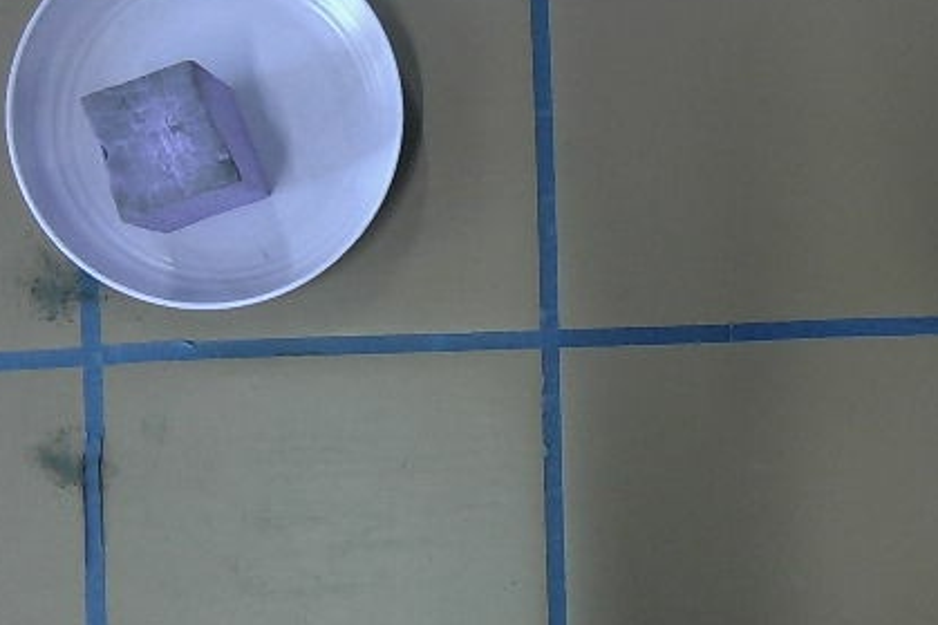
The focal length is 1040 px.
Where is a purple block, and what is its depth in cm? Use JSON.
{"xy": [177, 151], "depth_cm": 48.7}
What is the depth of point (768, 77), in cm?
56.4
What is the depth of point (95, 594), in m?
0.54
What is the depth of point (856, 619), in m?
0.56
